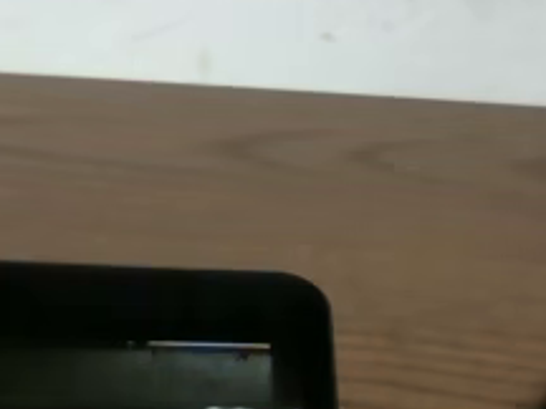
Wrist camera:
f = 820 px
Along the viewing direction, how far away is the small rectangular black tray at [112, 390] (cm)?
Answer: 33.5 centimetres
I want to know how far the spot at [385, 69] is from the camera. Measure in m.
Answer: 0.603 metres
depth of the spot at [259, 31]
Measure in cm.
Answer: 59.2 centimetres
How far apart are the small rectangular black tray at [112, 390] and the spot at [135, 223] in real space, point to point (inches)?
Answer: 5.2 inches
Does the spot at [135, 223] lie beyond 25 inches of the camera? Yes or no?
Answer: no
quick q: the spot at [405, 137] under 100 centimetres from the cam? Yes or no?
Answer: yes
